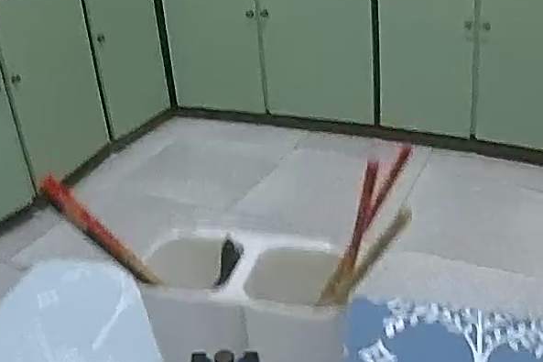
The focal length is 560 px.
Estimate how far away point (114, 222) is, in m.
1.763
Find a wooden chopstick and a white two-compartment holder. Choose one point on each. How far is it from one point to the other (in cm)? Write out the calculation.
Wooden chopstick: at (55, 191), depth ≈ 34.7 cm
White two-compartment holder: at (264, 311), depth ≈ 35.9 cm
Difference in the image plane ≈ 15.4 cm
Depth difference = 35.9 - 34.7 = 1.2 cm
Distance = √(difference in the image plane² + depth difference²) = √(15.4² + 1.2²) = 15.4 cm
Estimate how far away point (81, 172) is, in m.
2.101
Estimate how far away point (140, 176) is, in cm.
203.8
